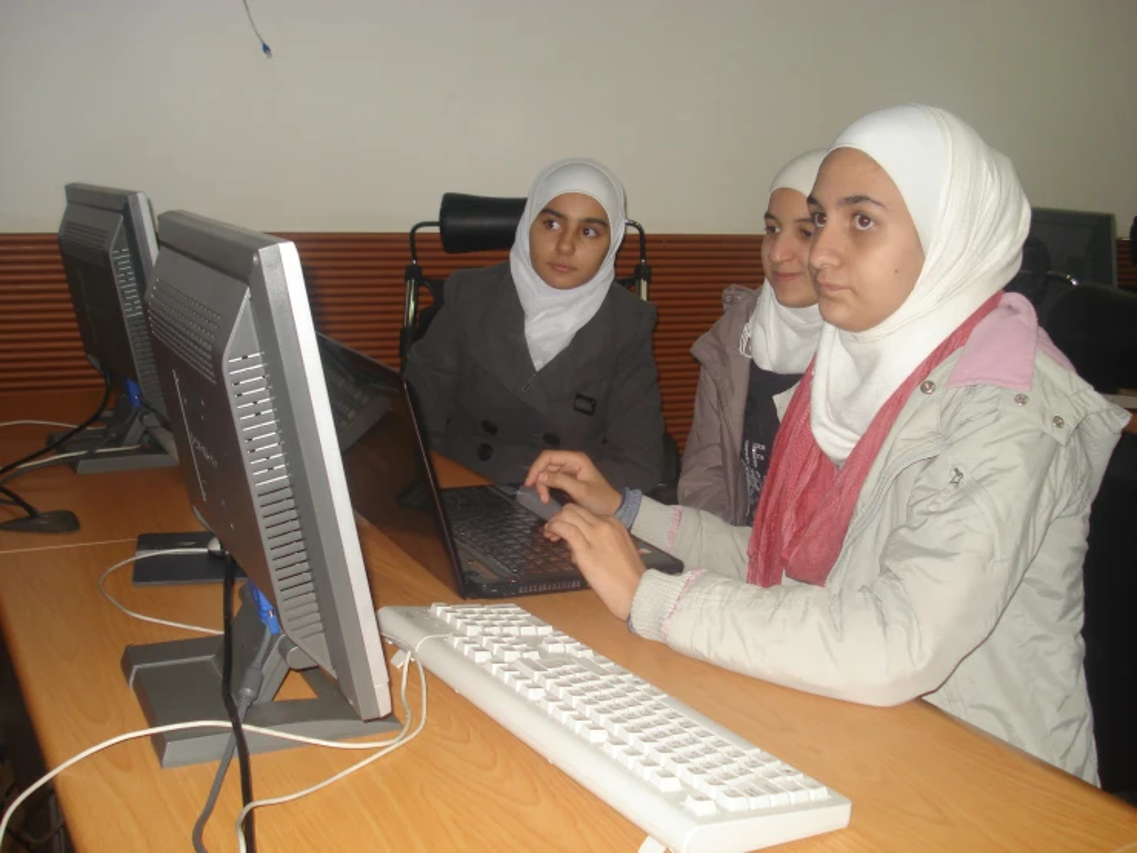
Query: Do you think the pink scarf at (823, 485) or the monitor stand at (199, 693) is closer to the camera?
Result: the monitor stand
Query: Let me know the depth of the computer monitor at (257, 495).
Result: 0.99 metres
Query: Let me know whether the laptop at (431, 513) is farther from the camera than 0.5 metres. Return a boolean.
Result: true
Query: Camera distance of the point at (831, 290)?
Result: 1.36 metres
